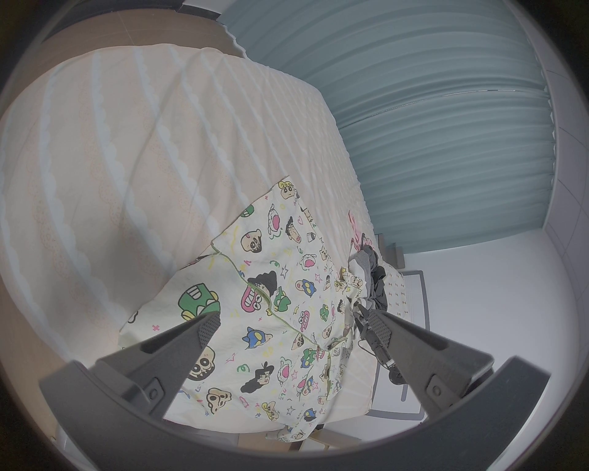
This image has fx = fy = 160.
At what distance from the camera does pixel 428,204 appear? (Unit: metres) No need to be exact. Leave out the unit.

1.31

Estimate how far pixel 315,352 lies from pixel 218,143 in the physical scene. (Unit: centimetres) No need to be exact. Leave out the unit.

47

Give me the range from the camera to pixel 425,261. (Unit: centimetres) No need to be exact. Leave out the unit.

160

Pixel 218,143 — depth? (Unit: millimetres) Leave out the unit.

222

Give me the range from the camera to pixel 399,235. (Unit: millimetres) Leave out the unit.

1734

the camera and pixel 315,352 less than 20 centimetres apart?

nope

